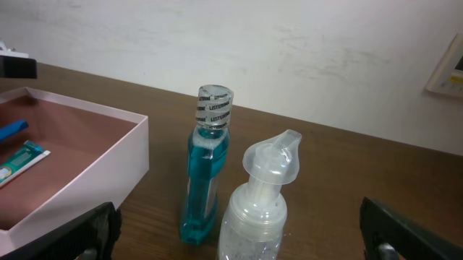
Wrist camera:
On which side should I place a label so it sits over the box @ x=92, y=134, right or left?
Options: left | right
left
If the box @ x=92, y=134 were pushed sideways toward the image's nearest edge, would it go right or left?
Options: right | left
left
